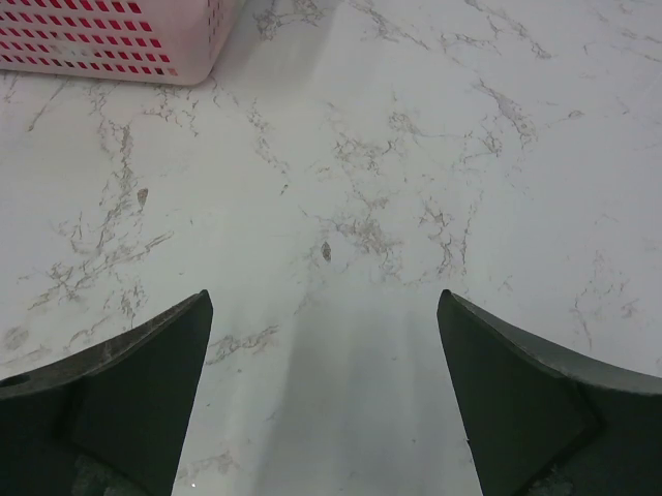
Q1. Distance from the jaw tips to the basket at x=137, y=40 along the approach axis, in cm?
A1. 20.5cm

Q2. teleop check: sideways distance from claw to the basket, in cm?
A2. left by 12.8cm

